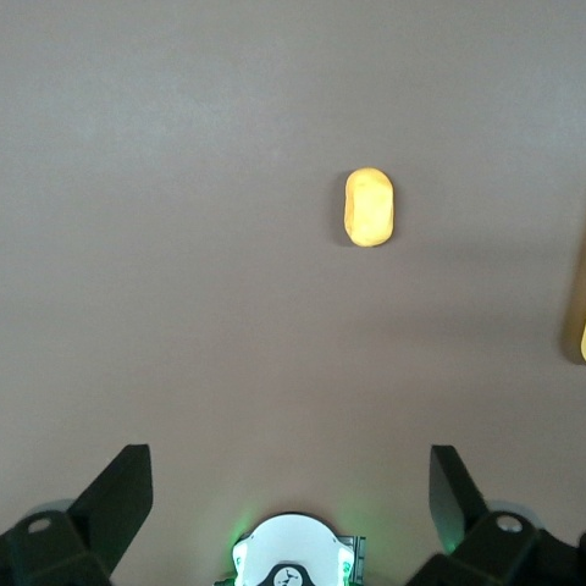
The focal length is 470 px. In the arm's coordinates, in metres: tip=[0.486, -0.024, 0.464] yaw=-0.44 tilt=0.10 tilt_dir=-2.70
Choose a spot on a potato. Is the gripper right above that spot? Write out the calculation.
Potato: at (369, 205)
Going straight down, the gripper lands at: (336, 286)
Offset right in the image ≈ 0.041 m
Offset up in the image ≈ 0.102 m
Image right, in the arm's axes = (cos(yaw), sin(yaw)) = (cos(-0.44), sin(-0.44)) = (0.905, -0.426)
Image up, in the arm's axes = (-sin(yaw), cos(yaw)) = (0.426, 0.905)
Move = offset right × image right + offset up × image up = 0.041 × (0.905, -0.426) + 0.102 × (0.426, 0.905) = (0.081, 0.075) m
Target = tip + move = (0.486, -0.024) + (0.081, 0.075) = (0.567, 0.051) m
Length of the move = √(0.081² + 0.075²) = 0.110 m
Lined up (within 0.02 m)? 0.110 ≥ 0.02, so no
